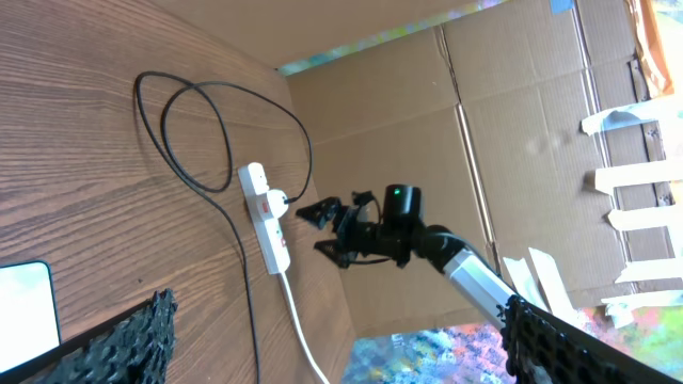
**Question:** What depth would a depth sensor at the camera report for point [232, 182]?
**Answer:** Point [232, 182] lies at roughly 59.0 centimetres from the camera.

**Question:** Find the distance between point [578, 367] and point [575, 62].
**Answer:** Point [578, 367] and point [575, 62] sit about 101.2 centimetres from each other.

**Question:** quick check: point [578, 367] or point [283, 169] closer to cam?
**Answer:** Between point [578, 367] and point [283, 169], the one closer to the camera is point [578, 367].

